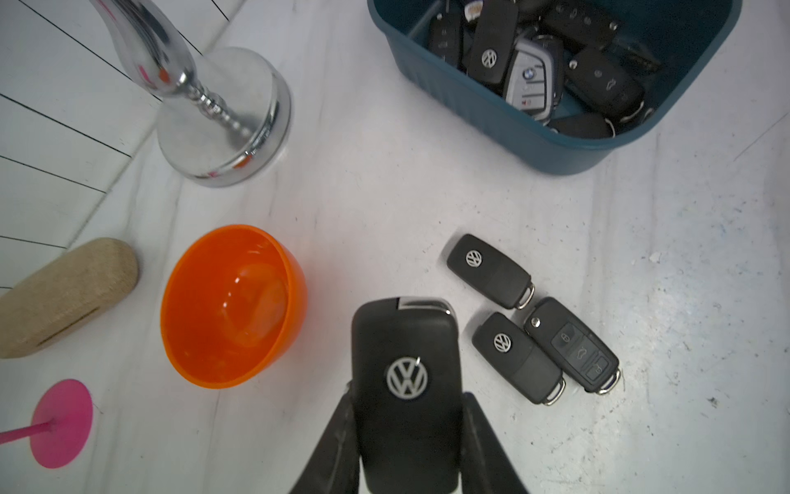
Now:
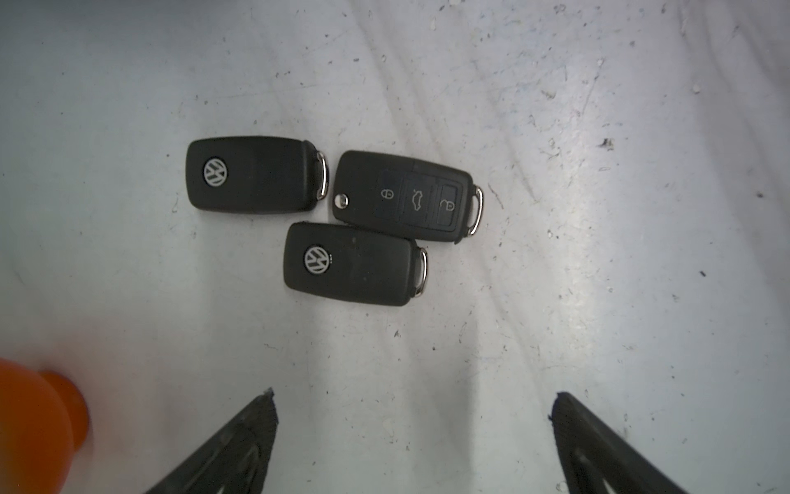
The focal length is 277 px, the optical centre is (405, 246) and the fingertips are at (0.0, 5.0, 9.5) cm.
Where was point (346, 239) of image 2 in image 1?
[526, 344]
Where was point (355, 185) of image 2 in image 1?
[548, 319]
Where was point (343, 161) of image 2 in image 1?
[547, 301]
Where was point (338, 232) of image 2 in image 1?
[523, 336]
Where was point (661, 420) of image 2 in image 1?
out of view
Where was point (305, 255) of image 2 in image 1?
[497, 335]
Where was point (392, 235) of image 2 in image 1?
[554, 361]
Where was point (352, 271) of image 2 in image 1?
[519, 363]
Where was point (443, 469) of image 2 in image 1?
out of view
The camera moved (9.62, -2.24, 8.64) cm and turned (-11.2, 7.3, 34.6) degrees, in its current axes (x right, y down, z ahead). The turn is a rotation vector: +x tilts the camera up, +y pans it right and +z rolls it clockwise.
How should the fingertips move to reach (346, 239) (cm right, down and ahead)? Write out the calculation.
Same point in image 1: (526, 344)
Lens distortion: small
Without the rotation = (526, 344) rotated by (11.2, -7.3, -34.6) degrees = (501, 217)
Disparity in x = 501 - 346 = 155 px
Pixels from centre = 501 - 405 = 96 px
Depth = (focal length · move right - pixels from centre · move ahead) / disparity = (277 · 9.62 - 96 · 8.64) / 155 = (2664.74 - 829.44) / 155 = 1835.3 / 155 = 11.8 cm
Right of the camera = (x - centre x) · depth / focal length = (346 - 405) · 11.8 / 277 = -2.5 cm
Down from the camera = (y - centre y) · depth / focal length = (239 - 246) · 11.8 / 277 = -0.3 cm
From the fingertips = (right, down, depth) - fingertips = (-2.5, -0.3, 11.8) - (0.0, 5.0, 9.5) = (-2.5, -5.3, 2.3) cm
Between the fingers? no
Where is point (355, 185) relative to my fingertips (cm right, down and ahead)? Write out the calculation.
Same point in image 1: (548, 319)
Lens distortion: small
Without the rotation = (548, 319) rotated by (11.2, -7.3, -34.6) degrees = (507, 186)
Disparity in x = 507 - 355 = 152 px
Pixels from centre = 507 - 405 = 102 px
Depth = (focal length · move right - pixels from centre · move ahead) / disparity = (277 · 9.62 - 102 · 8.64) / 152 = (2664.74 - 881.28) / 152 = 1783.46 / 152 = 11.7 cm
Right of the camera ≈ -2.1 cm
Down from the camera ≈ -2.4 cm
From the fingertips = (right, down, depth) - fingertips = (-2.1, -2.4, 11.7) - (0.0, 5.0, 9.5) = (-2.1, -7.4, 2.2) cm
Between the fingers? no
